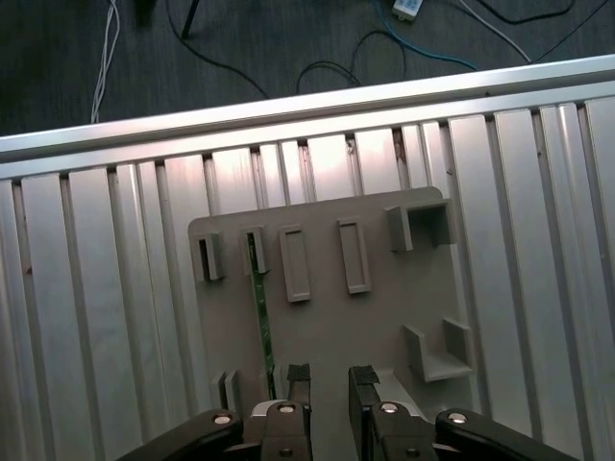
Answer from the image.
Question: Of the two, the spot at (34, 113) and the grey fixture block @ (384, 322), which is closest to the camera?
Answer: The grey fixture block @ (384, 322)

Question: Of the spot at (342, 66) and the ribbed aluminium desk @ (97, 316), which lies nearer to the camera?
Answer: The ribbed aluminium desk @ (97, 316)

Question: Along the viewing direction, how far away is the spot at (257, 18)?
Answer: 116 centimeters

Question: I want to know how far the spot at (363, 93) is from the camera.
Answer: 32 centimeters

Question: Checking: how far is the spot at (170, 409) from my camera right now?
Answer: 31 centimeters

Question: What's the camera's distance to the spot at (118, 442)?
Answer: 30 centimeters

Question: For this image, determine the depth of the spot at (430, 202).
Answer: 27 centimeters

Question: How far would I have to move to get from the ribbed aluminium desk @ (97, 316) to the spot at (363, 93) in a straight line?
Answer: 28 centimeters

